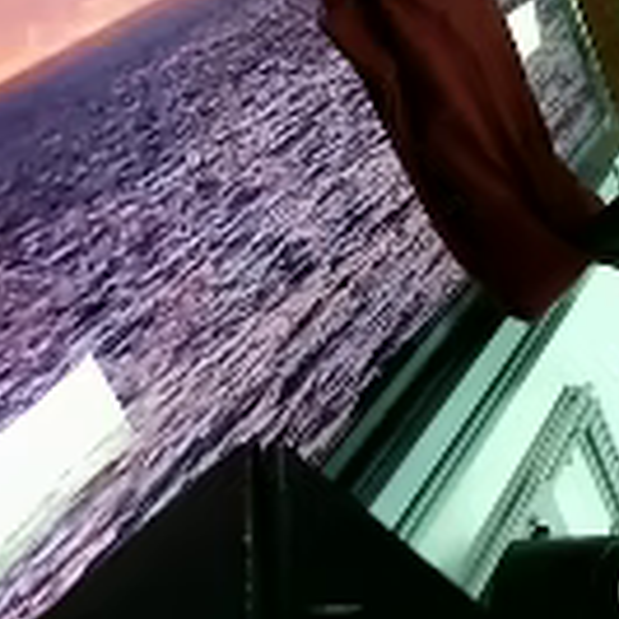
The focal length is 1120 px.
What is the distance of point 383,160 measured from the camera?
30.53 inches

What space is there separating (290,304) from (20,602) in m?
0.253

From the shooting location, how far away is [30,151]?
52.8 centimetres

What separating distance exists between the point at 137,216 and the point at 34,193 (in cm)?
6.6

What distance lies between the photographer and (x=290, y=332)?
2.137ft

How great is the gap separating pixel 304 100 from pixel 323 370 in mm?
177

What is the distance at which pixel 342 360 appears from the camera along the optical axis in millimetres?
684

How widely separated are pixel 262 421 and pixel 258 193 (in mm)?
137

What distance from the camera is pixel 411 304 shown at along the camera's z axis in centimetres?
76.0

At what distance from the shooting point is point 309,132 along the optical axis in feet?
2.339

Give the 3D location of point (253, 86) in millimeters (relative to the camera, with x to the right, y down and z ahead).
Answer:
(-34, -136, 677)

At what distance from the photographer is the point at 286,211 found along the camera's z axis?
675mm

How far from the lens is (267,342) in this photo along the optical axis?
0.633m

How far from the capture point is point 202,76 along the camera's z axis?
641 millimetres

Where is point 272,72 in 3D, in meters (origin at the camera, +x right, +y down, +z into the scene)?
(-0.023, -0.148, 0.696)

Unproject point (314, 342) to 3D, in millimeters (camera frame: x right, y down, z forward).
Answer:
(3, 19, 667)
